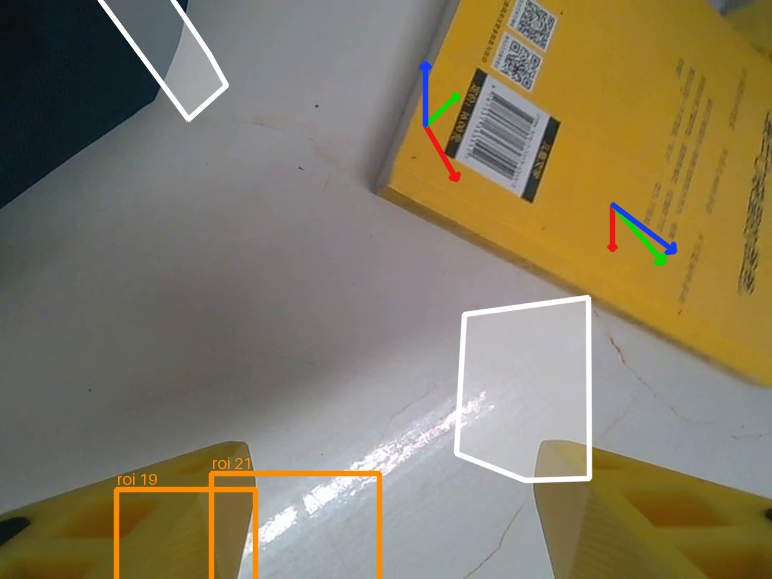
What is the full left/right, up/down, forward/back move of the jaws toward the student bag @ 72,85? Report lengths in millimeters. Left 75 millimeters, then up 67 millimeters, then forward 49 millimeters
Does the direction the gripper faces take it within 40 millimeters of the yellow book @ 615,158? No
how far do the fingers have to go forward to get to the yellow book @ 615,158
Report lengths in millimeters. 125 millimeters
